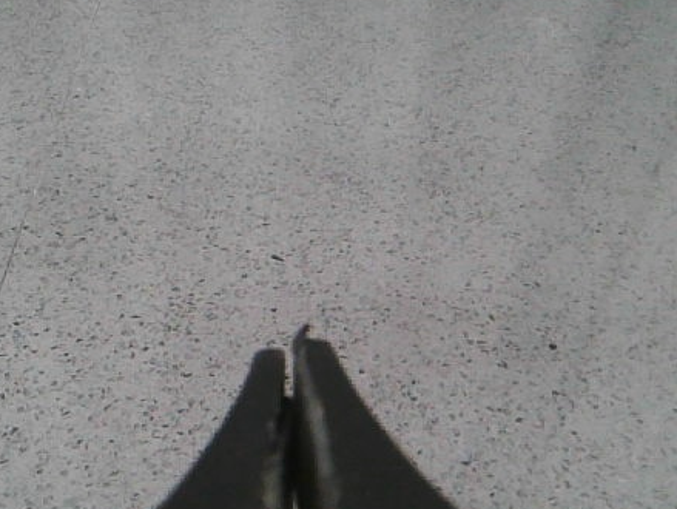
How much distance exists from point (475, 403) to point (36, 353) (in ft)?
0.581

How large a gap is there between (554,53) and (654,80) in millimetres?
67

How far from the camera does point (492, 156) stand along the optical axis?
1.436ft

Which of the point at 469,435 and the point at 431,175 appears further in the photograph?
the point at 431,175

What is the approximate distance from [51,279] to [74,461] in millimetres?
96

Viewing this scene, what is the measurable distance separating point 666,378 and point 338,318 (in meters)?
0.135

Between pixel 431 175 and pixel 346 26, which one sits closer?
pixel 431 175

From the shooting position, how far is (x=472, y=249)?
1.237ft

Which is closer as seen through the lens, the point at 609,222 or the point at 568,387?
the point at 568,387

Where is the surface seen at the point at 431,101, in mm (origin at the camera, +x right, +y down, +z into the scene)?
(58, -97, 480)

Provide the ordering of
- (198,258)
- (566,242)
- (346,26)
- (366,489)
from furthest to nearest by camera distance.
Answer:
(346,26), (566,242), (198,258), (366,489)

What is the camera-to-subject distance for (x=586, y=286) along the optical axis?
364mm

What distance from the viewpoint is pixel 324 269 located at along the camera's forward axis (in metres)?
0.358

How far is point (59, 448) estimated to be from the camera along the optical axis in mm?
276

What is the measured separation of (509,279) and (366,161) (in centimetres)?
10.9

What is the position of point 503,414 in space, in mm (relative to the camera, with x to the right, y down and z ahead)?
(63, 61, 307)

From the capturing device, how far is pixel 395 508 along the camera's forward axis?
0.074 m

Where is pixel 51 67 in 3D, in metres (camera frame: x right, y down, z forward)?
(-0.187, -0.122, 0.477)

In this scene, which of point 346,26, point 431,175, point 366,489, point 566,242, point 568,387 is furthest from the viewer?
point 346,26

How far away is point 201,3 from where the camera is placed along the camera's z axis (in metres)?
0.564

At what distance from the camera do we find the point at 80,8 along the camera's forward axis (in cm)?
54.3

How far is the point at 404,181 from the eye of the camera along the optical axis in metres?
0.413

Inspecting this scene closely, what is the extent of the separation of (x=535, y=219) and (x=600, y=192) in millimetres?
48
